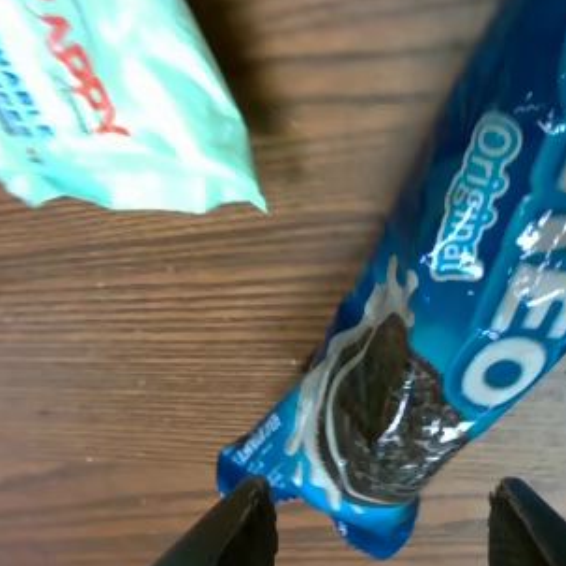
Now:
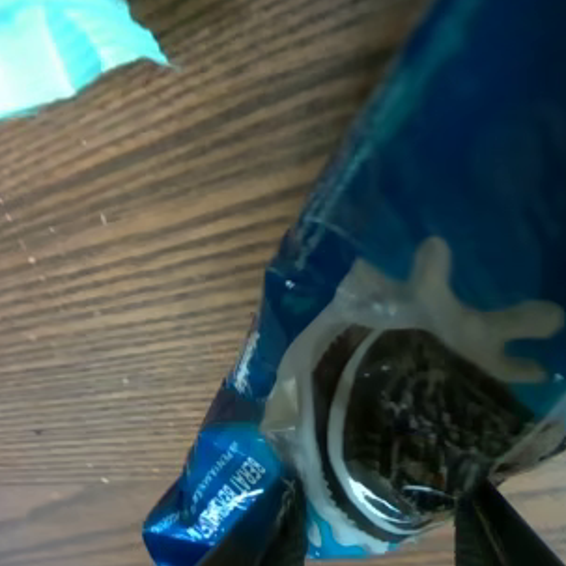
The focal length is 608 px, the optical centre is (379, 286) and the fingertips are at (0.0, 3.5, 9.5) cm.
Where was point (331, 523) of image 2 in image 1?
[311, 464]
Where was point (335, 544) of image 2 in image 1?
[309, 483]
